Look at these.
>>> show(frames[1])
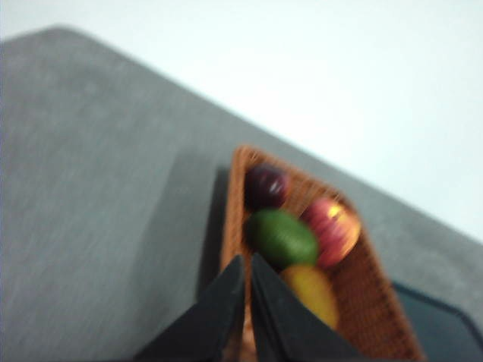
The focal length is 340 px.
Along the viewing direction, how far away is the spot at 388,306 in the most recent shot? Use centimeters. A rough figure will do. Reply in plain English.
That's 34 centimeters.

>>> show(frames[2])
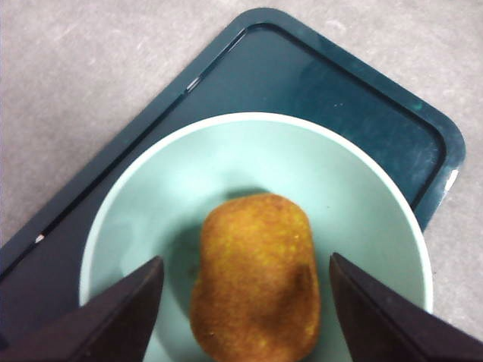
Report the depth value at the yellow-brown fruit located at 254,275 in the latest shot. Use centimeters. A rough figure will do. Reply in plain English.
The camera is 13 centimeters from the yellow-brown fruit located at 254,275 in the latest shot.

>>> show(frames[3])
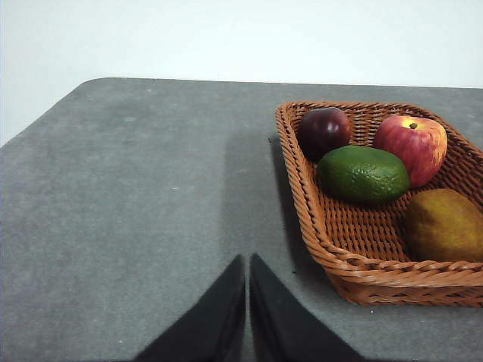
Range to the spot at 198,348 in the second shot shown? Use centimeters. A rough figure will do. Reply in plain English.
About 16 centimeters from the camera.

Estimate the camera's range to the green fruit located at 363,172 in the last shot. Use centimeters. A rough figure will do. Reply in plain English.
It's roughly 31 centimeters from the lens.

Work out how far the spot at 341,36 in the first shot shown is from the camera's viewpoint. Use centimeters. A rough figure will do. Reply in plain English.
Somewhere near 66 centimeters.

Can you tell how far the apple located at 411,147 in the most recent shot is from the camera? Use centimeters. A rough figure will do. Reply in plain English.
About 33 centimeters.

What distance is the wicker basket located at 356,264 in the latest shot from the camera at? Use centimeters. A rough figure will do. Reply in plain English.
20 centimeters, roughly.

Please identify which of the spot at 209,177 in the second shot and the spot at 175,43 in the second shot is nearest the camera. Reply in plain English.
Looks like the spot at 209,177 in the second shot.

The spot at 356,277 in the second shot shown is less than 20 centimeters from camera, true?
Yes

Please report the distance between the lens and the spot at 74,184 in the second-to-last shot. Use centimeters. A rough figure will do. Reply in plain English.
The camera is 18 centimeters from the spot at 74,184 in the second-to-last shot.

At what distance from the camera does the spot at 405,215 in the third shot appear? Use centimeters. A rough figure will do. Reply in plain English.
Its depth is about 29 centimeters.

